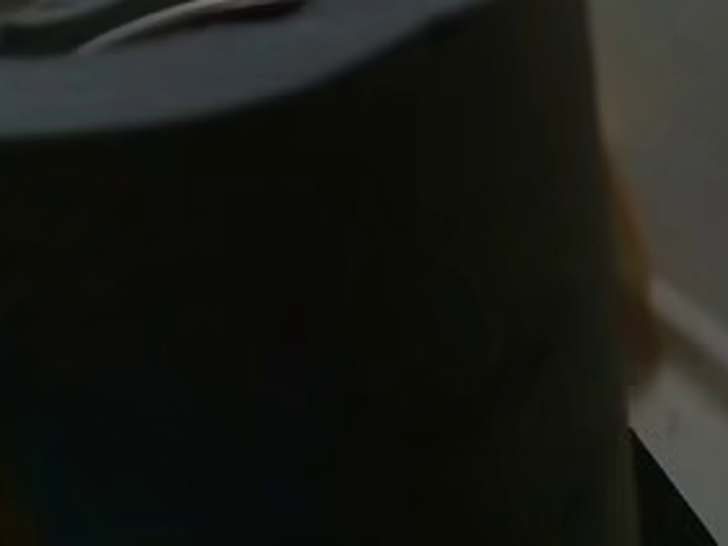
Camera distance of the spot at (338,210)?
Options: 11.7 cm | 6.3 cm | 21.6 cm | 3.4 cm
6.3 cm

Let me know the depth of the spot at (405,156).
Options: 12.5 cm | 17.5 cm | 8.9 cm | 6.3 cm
6.3 cm

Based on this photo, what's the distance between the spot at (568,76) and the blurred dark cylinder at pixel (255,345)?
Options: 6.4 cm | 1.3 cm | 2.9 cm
2.9 cm

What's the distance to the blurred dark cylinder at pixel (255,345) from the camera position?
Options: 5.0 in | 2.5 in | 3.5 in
2.5 in

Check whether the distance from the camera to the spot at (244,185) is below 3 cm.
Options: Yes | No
No

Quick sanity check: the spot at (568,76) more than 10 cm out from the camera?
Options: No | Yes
No

